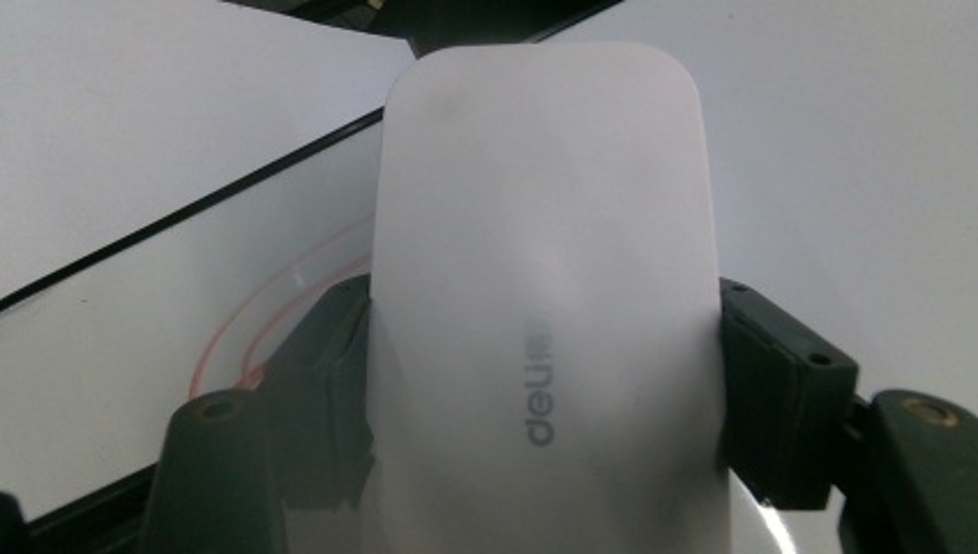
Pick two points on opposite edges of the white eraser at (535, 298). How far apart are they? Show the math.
Real span ≈ 5.7 cm
Edges: (374, 298), (718, 298)
Apparent span = 718 - 374 = 344 px
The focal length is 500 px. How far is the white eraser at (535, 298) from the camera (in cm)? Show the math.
Depth = focal length · real span / apparent span = 500 · 5.7 / 344 = 8.3 cm
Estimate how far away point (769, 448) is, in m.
0.07
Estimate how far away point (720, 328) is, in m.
0.08
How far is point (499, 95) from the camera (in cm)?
9.2
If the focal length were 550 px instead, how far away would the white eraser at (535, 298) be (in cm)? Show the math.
Depth = focal length · real span / apparent span = 550 · 5.7 / 344 = 9.1 cm
